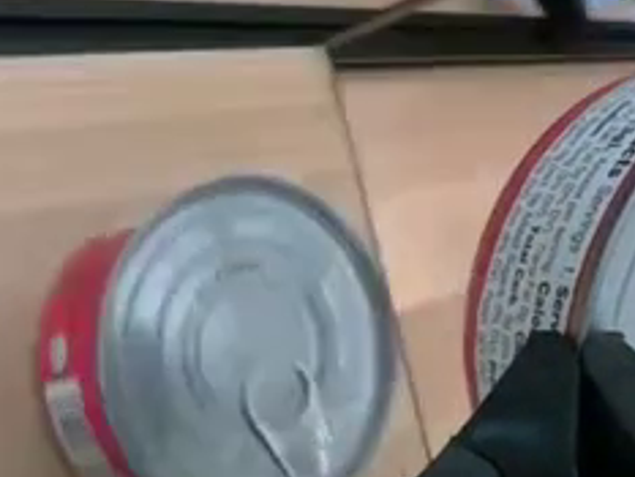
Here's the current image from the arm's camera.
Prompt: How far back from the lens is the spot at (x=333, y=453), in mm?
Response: Approximately 229 mm

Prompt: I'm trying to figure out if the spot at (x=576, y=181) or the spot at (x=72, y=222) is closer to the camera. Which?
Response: The spot at (x=576, y=181)

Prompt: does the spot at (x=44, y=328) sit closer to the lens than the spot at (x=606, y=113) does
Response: No

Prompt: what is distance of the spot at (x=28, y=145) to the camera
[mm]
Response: Approximately 226 mm

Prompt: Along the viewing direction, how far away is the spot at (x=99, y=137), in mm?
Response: Approximately 237 mm

